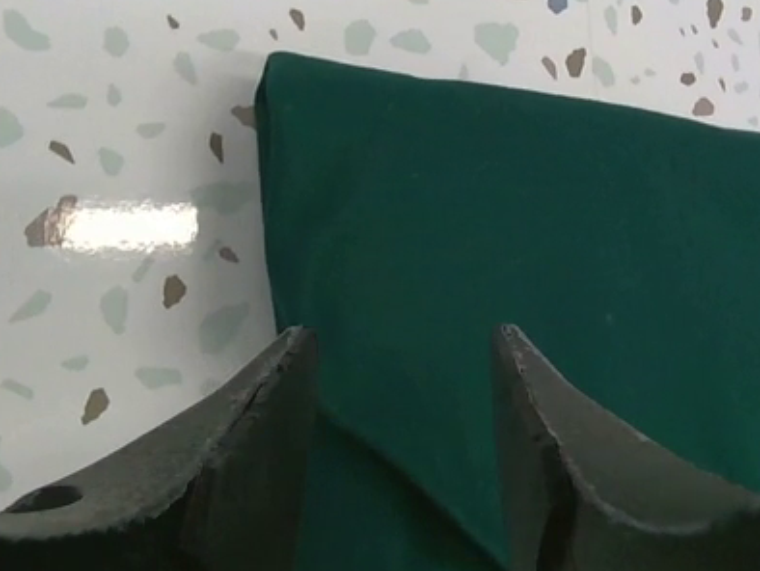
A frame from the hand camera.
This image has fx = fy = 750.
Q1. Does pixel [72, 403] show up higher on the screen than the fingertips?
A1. No.

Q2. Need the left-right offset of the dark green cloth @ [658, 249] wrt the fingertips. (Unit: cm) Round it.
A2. The lateral shift required before the jaws line up with the dark green cloth is 10 centimetres right.

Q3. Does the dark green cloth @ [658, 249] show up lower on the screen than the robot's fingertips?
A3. No.

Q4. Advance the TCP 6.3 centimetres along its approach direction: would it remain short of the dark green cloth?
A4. yes

